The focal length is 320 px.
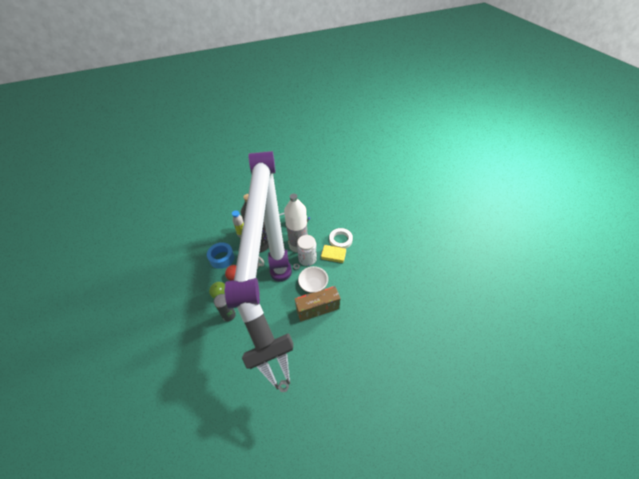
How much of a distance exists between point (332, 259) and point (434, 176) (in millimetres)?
815

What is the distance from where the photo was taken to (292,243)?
1406 millimetres

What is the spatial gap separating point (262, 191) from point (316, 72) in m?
2.011

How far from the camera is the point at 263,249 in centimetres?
144.6

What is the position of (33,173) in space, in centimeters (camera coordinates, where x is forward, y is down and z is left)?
(182.2, -37.8, 163.7)

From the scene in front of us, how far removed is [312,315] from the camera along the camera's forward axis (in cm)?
123.6

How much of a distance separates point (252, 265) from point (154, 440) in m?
0.677

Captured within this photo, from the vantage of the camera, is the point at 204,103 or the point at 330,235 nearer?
the point at 330,235

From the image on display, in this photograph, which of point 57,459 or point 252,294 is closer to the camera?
point 252,294

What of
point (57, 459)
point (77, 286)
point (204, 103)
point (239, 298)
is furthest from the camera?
point (204, 103)

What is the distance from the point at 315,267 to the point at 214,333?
47.1 cm

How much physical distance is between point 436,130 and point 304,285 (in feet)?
4.588

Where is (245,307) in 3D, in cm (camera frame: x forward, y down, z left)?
(81.1, 17.4, 18.9)

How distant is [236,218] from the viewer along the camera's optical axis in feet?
4.653

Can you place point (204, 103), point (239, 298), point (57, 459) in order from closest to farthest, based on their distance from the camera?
point (239, 298) → point (57, 459) → point (204, 103)

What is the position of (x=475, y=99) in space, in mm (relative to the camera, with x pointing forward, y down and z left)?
(2273, -1003, -1117)

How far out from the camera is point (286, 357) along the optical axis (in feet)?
2.758

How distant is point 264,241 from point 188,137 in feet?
3.529

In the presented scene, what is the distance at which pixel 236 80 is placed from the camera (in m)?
2.499

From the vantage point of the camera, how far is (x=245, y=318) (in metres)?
0.815

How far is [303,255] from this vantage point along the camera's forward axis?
1338 mm

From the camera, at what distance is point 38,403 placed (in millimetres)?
1074
